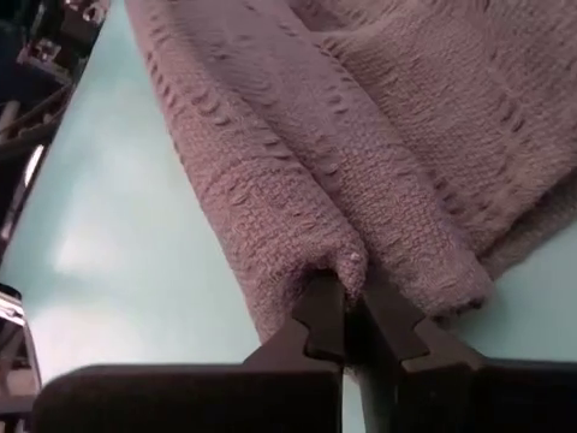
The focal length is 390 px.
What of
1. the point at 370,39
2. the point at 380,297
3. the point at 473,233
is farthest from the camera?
the point at 370,39

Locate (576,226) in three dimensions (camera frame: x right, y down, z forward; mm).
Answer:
(75, 3, 97)

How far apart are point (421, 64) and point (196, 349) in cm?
19.1

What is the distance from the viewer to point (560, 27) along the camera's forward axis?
0.109 m

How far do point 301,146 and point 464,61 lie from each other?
6.5 centimetres

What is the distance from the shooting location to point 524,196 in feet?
0.348

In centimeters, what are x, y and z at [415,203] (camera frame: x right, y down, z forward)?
(3.7, -0.4, 11.2)

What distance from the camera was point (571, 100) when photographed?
102 millimetres

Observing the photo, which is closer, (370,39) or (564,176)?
(564,176)

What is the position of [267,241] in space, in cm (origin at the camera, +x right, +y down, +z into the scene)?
(-0.5, 0.6, 9.9)

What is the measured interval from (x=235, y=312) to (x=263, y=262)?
123 millimetres

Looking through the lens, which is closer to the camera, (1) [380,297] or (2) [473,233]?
(1) [380,297]

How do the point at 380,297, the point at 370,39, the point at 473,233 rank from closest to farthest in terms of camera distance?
the point at 380,297
the point at 473,233
the point at 370,39

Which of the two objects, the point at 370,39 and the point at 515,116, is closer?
the point at 515,116

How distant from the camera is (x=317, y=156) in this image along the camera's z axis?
12.3 centimetres

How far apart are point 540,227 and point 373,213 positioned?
0.148ft

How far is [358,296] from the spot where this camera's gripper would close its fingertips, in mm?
24

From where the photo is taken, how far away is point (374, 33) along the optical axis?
158 millimetres

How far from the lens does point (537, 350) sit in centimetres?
10.0

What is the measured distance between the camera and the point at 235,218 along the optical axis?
10.5 centimetres

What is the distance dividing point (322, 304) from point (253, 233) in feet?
0.100

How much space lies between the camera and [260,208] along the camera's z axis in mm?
103

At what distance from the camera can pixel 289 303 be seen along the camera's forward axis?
97 mm

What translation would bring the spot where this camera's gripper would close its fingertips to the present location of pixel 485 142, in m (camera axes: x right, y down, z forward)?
(0.047, -0.042, 0.010)

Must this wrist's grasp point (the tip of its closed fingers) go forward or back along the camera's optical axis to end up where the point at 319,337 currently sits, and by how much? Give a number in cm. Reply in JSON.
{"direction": "back", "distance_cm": 4.3}

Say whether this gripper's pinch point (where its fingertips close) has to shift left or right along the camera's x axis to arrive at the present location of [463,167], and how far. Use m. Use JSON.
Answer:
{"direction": "right", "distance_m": 0.041}

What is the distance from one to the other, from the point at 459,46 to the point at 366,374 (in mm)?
118
